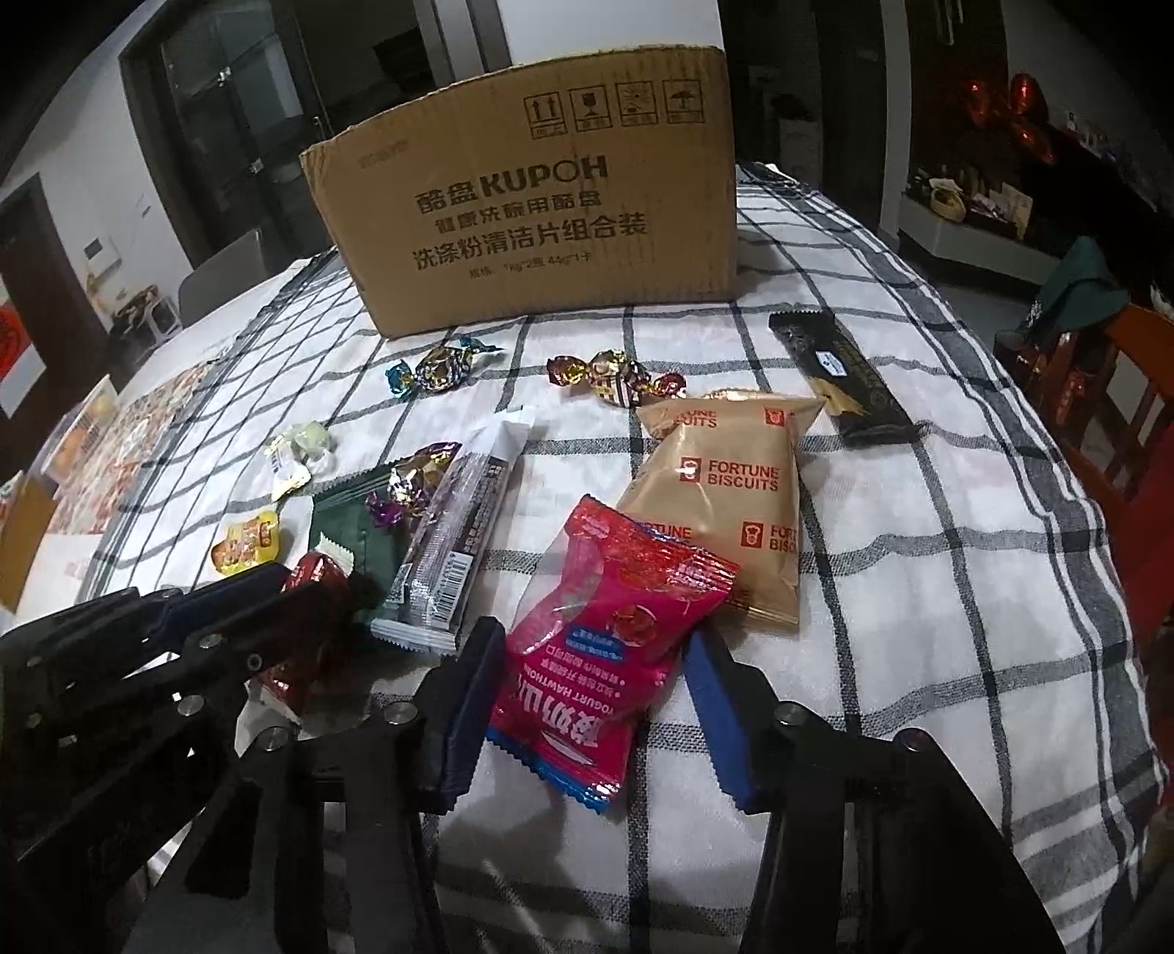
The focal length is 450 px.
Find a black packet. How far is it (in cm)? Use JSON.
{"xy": [866, 412], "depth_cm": 15.7}
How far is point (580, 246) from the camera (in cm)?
21.5
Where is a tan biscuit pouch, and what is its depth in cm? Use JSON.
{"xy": [719, 485], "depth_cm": 12.2}
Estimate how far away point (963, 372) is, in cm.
17.5
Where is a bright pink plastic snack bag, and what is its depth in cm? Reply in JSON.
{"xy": [593, 650], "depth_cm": 10.7}
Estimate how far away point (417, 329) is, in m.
0.267
